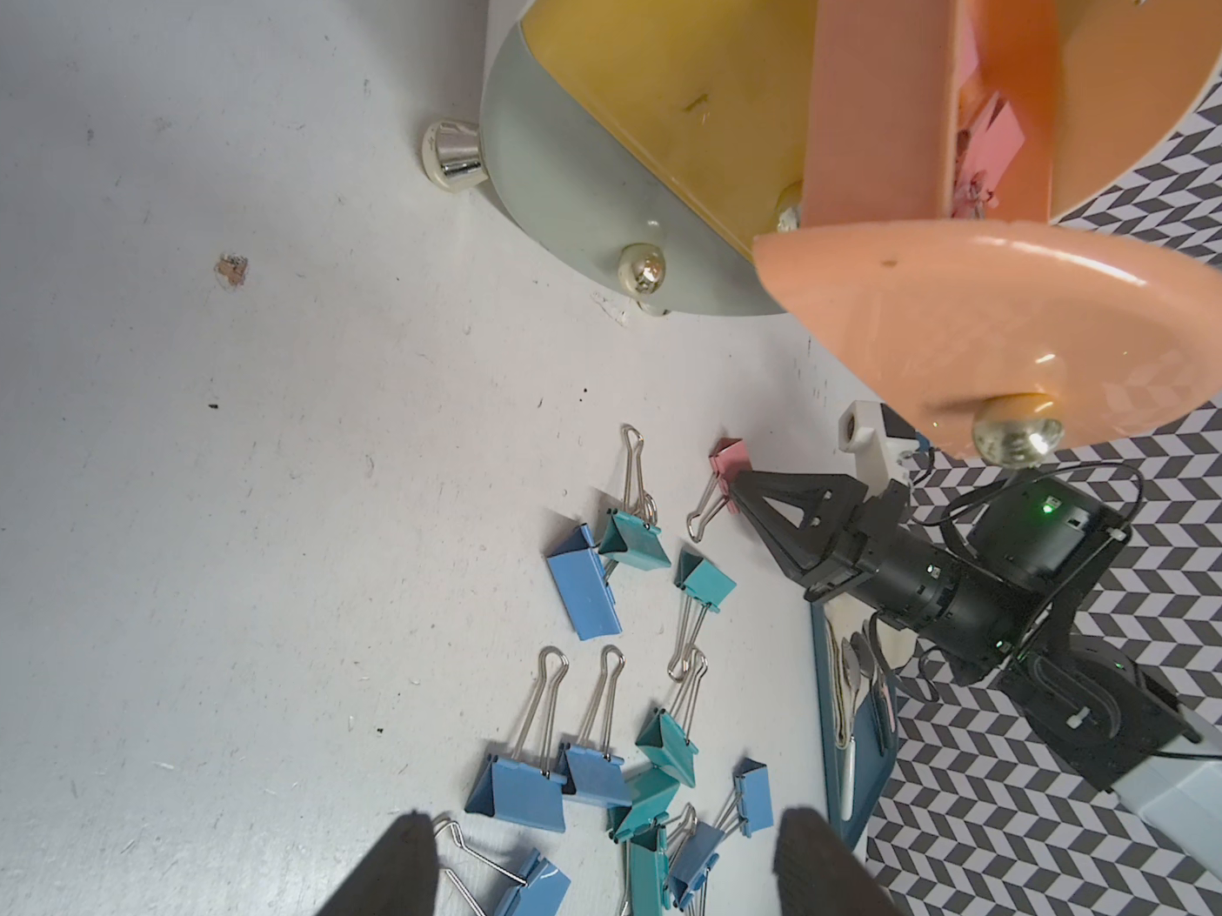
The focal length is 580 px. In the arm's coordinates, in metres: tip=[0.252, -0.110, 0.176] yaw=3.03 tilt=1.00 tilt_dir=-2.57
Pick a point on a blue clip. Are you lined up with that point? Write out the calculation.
Blue clip: pixel (521, 791)
Going straight down, the gripper lands at: (217, 680)
Gap right in the image: about 0.131 m
Gap up in the image: about -0.069 m
Image right, in the arm's axes = (cos(yaw), sin(yaw)) = (cos(3.03), sin(3.03)) = (-0.994, 0.111)
Image up, in the arm's axes = (-sin(yaw), cos(yaw)) = (-0.111, -0.994)
Move = gap right * image right + gap up * image up = 0.131 * (-0.994, 0.111) + (-0.069) * (-0.111, -0.994) = (-0.123, 0.083) m
Target = tip + move = (0.252, -0.110) + (-0.123, 0.083) = (0.129, -0.027) m
Distance to move = sqrt((-0.123)^2 + 0.083^2) = 0.148 m
Lined up (within 0.02 m)? 0.148 >= 0.02, so no
